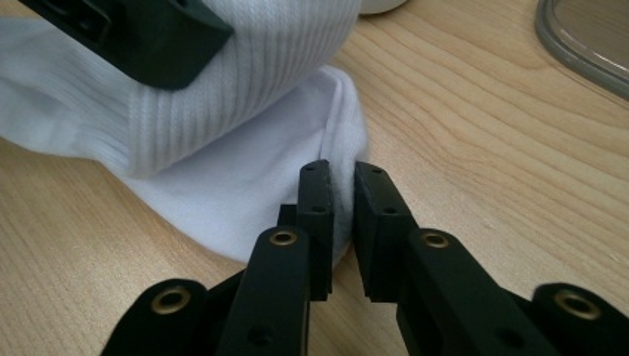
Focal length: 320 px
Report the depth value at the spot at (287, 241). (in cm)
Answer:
Roughly 7.0 centimetres from the viewpoint.
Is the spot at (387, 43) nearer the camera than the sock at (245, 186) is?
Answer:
no
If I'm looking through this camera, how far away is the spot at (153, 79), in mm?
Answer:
Somewhere near 69 millimetres.
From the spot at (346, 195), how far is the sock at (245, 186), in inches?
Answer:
It's about 1.3 inches.
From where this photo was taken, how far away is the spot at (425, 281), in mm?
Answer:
61 millimetres or so.
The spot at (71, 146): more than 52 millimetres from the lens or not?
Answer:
yes
